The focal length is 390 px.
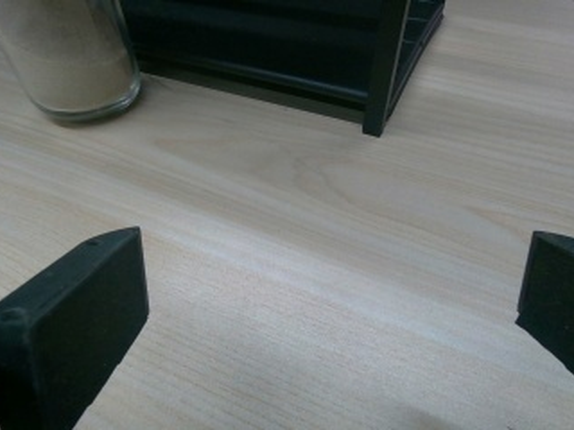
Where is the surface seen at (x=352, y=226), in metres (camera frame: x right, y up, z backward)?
(0.040, -0.007, -0.234)

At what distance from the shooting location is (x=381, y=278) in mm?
208

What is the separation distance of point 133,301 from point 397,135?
25.4 centimetres

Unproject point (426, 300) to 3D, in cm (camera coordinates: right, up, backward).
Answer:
(7.2, -4.4, -19.8)

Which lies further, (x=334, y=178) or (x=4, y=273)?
(x=334, y=178)

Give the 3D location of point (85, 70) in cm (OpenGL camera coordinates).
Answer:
(-14.3, 10.3, -27.9)

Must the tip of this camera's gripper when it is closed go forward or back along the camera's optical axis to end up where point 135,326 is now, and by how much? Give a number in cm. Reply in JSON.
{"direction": "back", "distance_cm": 2.5}

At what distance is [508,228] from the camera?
230 millimetres

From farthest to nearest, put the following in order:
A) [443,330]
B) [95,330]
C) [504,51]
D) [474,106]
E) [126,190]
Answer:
[504,51] > [474,106] > [126,190] > [443,330] > [95,330]

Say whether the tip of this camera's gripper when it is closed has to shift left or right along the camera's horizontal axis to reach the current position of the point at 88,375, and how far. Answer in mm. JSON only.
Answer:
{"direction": "left", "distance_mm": 47}

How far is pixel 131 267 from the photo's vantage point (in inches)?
3.32

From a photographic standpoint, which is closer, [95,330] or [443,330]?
[95,330]

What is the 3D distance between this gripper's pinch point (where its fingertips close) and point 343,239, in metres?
0.118

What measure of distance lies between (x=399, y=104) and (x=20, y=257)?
0.288 meters

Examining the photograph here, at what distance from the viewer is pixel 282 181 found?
262 mm

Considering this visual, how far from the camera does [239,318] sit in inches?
7.62

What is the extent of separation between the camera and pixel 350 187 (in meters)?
0.258

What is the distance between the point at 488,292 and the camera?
0.657 feet

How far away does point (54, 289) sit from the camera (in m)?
0.063

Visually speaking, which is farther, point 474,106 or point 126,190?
point 474,106

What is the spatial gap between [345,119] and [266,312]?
0.178 metres

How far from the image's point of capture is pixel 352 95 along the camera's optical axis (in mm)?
290

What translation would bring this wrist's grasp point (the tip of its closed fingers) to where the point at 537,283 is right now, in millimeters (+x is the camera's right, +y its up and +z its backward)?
(47, -10, 22)

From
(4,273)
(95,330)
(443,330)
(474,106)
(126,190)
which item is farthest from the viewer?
(474,106)

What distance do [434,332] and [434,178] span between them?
0.115 metres

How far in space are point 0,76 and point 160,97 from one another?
161 millimetres

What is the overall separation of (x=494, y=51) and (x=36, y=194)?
16.72 inches
